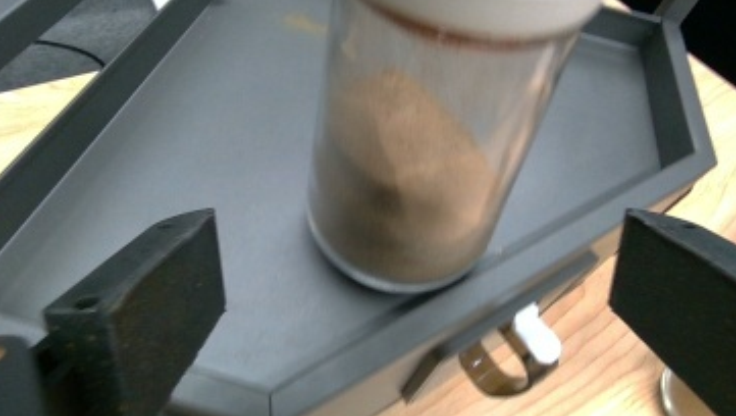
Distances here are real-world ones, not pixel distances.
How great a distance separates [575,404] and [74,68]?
5.905ft

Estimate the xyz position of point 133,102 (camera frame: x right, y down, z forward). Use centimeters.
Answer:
(-13.0, -5.8, 24.4)

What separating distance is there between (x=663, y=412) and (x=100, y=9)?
6.999 ft

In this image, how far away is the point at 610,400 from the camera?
0.858ft

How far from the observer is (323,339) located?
18.0 cm

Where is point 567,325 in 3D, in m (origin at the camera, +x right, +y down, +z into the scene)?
(0.130, 0.076, 0.286)

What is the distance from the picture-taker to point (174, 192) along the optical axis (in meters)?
0.214

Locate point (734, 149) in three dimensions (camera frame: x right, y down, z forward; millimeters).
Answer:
(326, -52, 387)

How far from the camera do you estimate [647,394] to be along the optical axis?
26.5 centimetres

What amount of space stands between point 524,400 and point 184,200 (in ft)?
0.716

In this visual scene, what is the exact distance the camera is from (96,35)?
5.412 feet

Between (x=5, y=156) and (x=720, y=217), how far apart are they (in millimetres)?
568

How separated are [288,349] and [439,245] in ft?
0.240

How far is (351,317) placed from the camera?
18.7 centimetres

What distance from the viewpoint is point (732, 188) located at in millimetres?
360

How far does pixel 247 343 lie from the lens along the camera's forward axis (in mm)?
177

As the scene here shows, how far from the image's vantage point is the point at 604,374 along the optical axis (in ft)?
0.885
